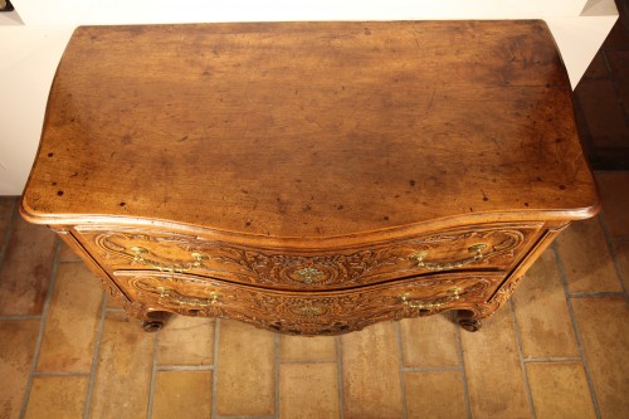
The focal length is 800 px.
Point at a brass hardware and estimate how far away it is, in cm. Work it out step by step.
Position in the image: (165, 266)
Edges: (133, 258), (203, 266)
Apparent span = sqrt((203 - 133)^2 + (266 - 258)^2) = 70 px
Real span: about 17.0 cm
Depth = focal length * real span / apparent span = 800 * 17.0 / 70 = 194.3 cm
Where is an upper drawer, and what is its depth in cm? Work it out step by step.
Position in the image: (311, 261)
Edges: (92, 253), (526, 249)
Apparent span = sqrt((526 - 92)^2 + (253 - 249)^2) = 434 px
Real span: about 105.9 cm
Depth = focal length * real span / apparent span = 800 * 105.9 / 434 = 195.2 cm
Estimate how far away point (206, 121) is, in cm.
191.4
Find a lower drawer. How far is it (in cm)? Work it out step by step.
Position in the image: (307, 305)
Edges: (130, 297), (488, 297)
Apparent span = 488 - 130 = 358 px
Real span: about 99.0 cm
Depth = focal length * real span / apparent span = 800 * 99.0 / 358 = 221.2 cm
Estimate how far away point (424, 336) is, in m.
2.625
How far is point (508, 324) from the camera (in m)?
2.639
